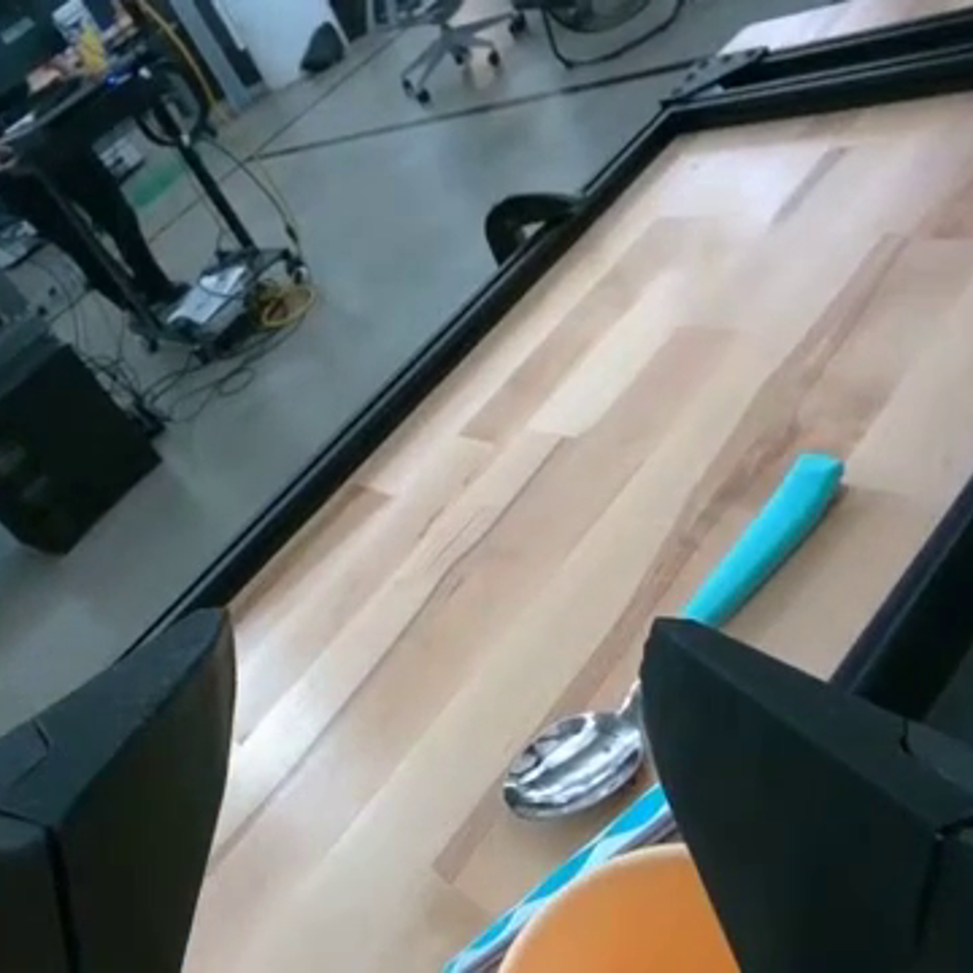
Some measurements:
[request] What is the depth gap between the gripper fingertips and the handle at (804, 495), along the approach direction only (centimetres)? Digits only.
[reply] 23.3
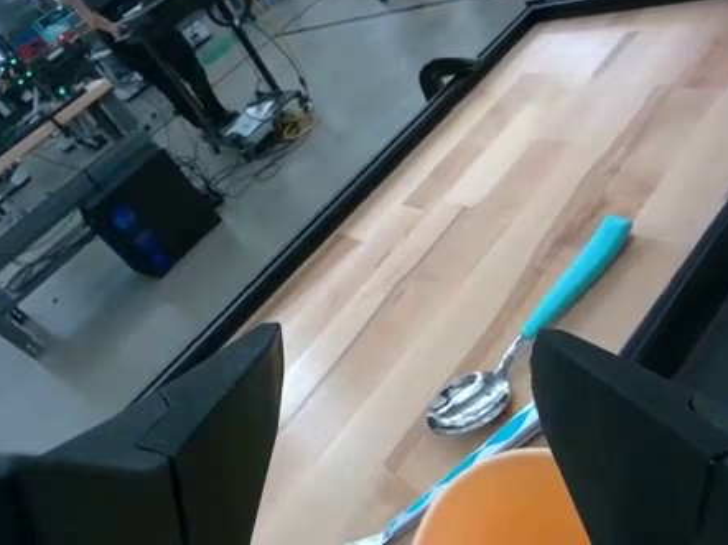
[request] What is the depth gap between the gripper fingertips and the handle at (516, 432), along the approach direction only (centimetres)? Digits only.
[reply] 14.6
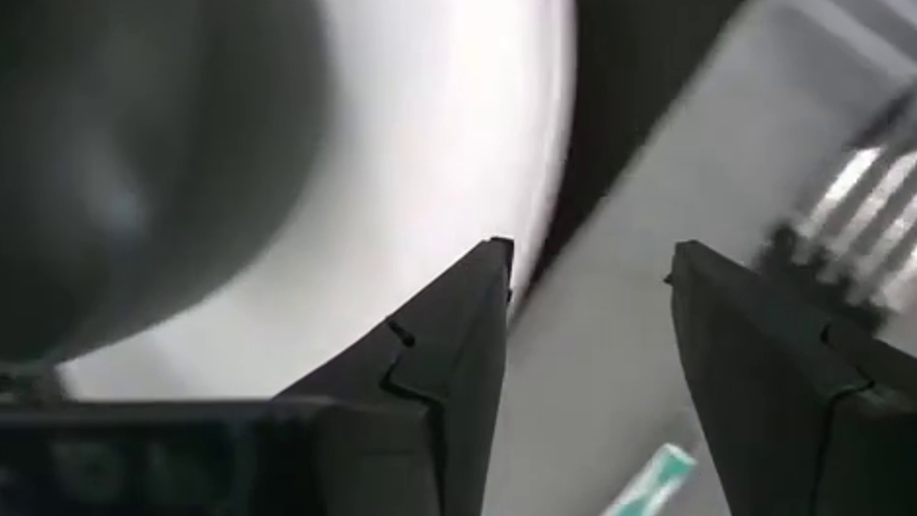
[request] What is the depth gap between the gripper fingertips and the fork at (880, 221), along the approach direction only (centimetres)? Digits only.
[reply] 2.4
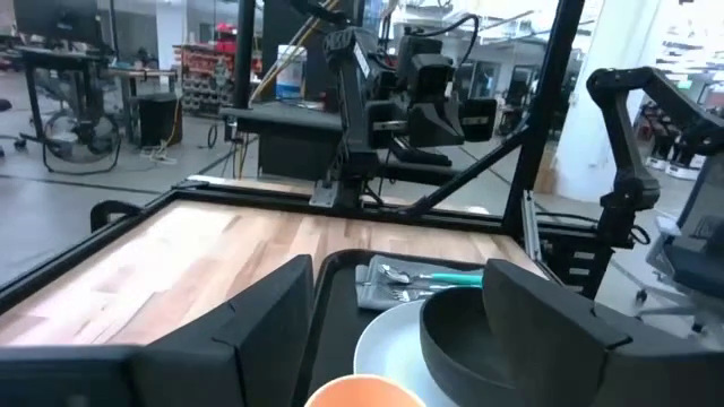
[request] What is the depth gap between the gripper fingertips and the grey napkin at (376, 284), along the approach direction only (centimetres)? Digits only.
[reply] 32.3
